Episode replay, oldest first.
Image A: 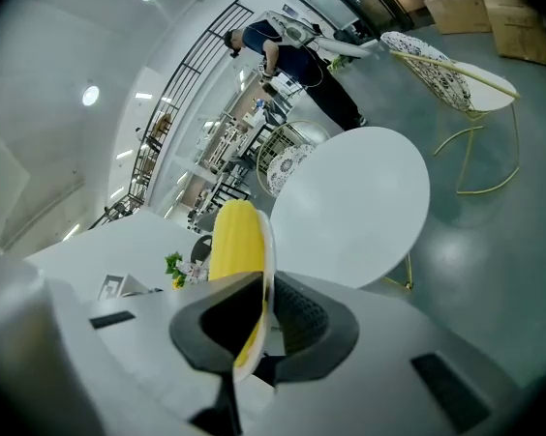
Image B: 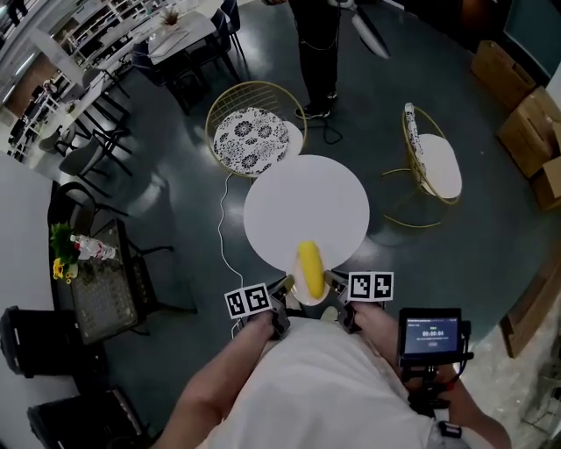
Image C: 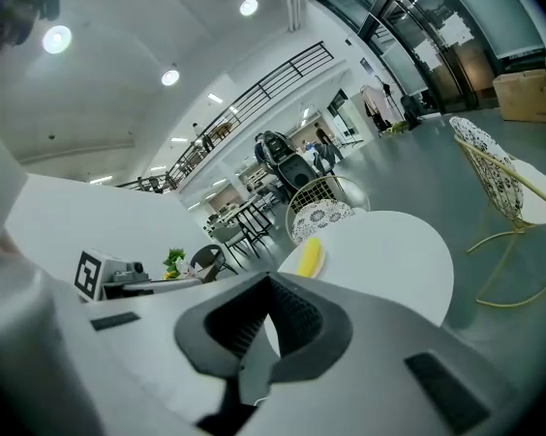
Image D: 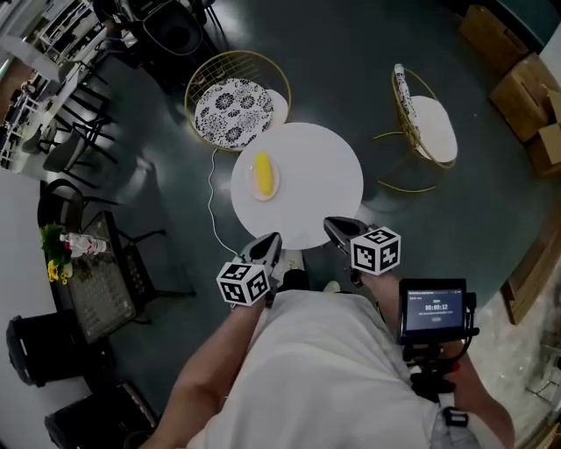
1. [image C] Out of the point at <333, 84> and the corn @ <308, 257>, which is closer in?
corn @ <308, 257>
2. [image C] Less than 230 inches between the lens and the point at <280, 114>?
yes
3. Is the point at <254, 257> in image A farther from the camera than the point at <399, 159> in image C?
no
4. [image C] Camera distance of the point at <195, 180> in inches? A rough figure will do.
201
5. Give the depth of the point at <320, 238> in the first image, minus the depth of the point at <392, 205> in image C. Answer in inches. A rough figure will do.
-43
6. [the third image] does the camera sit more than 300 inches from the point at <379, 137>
no
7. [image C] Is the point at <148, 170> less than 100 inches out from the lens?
no
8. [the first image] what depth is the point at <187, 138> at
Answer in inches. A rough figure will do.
154
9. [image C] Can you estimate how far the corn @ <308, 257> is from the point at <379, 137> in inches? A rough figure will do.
192
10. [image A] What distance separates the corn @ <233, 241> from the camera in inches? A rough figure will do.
5
